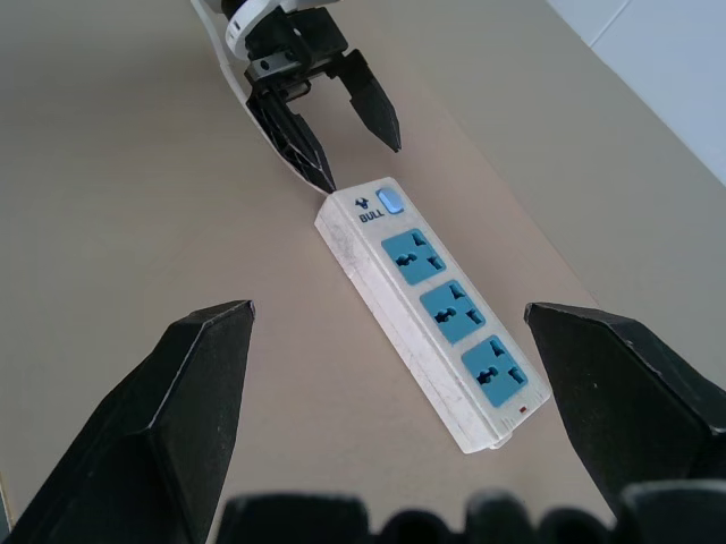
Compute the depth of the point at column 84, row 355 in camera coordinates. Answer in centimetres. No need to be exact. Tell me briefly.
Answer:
It's roughly 22 cm from the lens.
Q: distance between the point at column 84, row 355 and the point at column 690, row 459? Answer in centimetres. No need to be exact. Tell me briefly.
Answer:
That's roughly 25 cm.
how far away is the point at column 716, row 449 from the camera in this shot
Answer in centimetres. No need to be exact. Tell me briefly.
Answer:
That's 6 cm.
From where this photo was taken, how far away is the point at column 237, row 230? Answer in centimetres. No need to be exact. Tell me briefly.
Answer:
Approximately 29 cm.
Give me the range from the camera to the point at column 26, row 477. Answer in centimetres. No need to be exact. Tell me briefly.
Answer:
I'd estimate 19 cm.
